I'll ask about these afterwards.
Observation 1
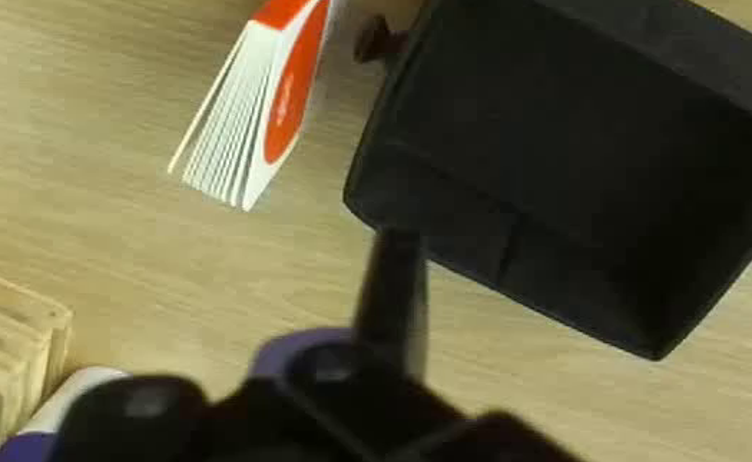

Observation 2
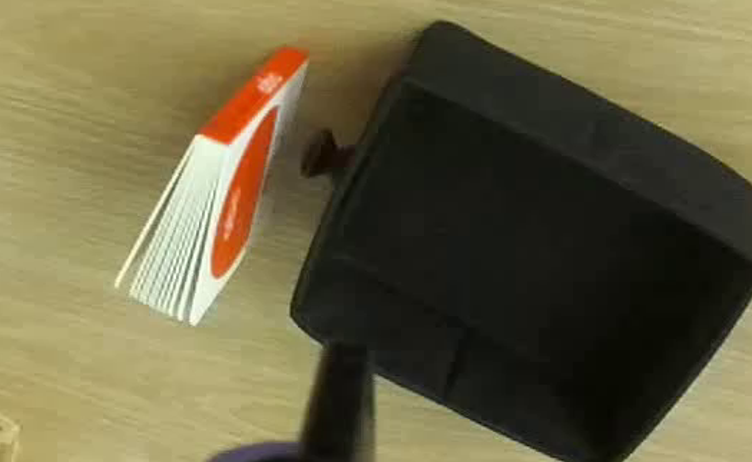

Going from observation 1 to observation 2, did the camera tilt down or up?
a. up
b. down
a. up
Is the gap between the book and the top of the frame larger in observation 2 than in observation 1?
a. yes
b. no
a. yes
